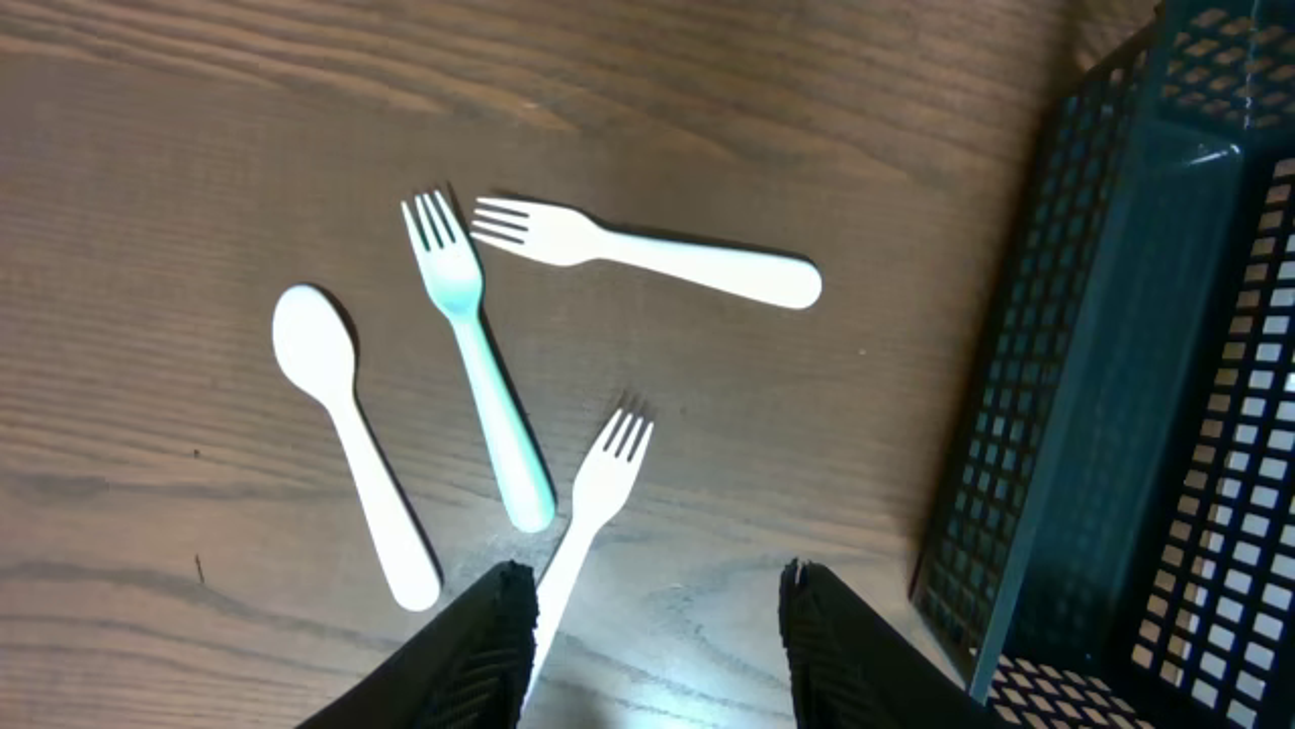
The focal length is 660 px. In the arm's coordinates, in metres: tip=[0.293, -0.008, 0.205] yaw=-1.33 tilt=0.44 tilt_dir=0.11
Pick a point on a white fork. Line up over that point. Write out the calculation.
White fork: pixel (541, 231)
Spot straight below the gripper: (623, 427)
Error right in the image: about -0.039 m
Error up in the image: about 0.090 m
Image right, in the arm's axes = (cos(yaw), sin(yaw)) = (cos(-1.33), sin(-1.33)) = (0.238, -0.971)
Image up, in the arm's axes = (-sin(yaw), cos(yaw)) = (0.971, 0.238)
Move = error right * image right + error up * image up = -0.039 * (0.238, -0.971) + 0.090 * (0.971, 0.238) = (0.078, 0.059) m
Goal = tip + move = (0.293, -0.008) + (0.078, 0.059) = (0.371, 0.051) m
Length of the move = sqrt(0.078^2 + 0.059^2) = 0.098 m
Lined up before the move (within 0.02 m)? 0.098 >= 0.02, so no
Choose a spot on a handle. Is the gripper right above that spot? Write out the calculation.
Handle: pixel (514, 456)
Spot straight below the gripper: (623, 427)
Error right in the image: about -0.051 m
Error up in the image: about -0.013 m
Image right, in the arm's axes = (cos(yaw), sin(yaw)) = (cos(-1.33), sin(-1.33)) = (0.238, -0.971)
Image up, in the arm's axes = (-sin(yaw), cos(yaw)) = (0.971, 0.238)
Move = error right * image right + error up * image up = -0.051 * (0.238, -0.971) + (-0.013) * (0.971, 0.238) = (-0.025, 0.046) m
Goal = tip + move = (0.293, -0.008) + (-0.025, 0.046) = (0.268, 0.038) m
Length of the move = sqrt((-0.025)^2 + 0.046^2) = 0.052 m
Lined up (within 0.02 m)? 0.052 >= 0.02, so no
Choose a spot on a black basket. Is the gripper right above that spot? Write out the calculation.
Black basket: pixel (1103, 584)
Spot straight below the gripper: (623, 427)
Error right in the image: about 0.236 m
Error up in the image: about -0.078 m
Image right, in the arm's axes = (cos(yaw), sin(yaw)) = (cos(-1.33), sin(-1.33)) = (0.238, -0.971)
Image up, in the arm's axes = (-sin(yaw), cos(yaw)) = (0.971, 0.238)
Move = error right * image right + error up * image up = 0.236 * (0.238, -0.971) + (-0.078) * (0.971, 0.238) = (-0.020, -0.248) m
Goal = tip + move = (0.293, -0.008) + (-0.020, -0.248) = (0.273, -0.256) m
Length of the move = sqrt((-0.020)^2 + (-0.248)^2) = 0.249 m
Lined up (within 0.02 m)? 0.249 >= 0.02, so no
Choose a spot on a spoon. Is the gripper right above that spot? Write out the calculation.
Spoon: pixel (312, 337)
Spot straight below the gripper: (623, 427)
Error right in the image: about -0.143 m
Error up in the image: about 0.041 m
Image right, in the arm's axes = (cos(yaw), sin(yaw)) = (cos(-1.33), sin(-1.33)) = (0.238, -0.971)
Image up, in the arm's axes = (-sin(yaw), cos(yaw)) = (0.971, 0.238)
Move = error right * image right + error up * image up = -0.143 * (0.238, -0.971) + 0.041 * (0.971, 0.238) = (0.006, 0.149) m
Goal = tip + move = (0.293, -0.008) + (0.006, 0.149) = (0.299, 0.141) m
Length of the move = sqrt(0.006^2 + 0.149^2) = 0.149 m
Lined up (within 0.02 m)? 0.149 >= 0.02, so no
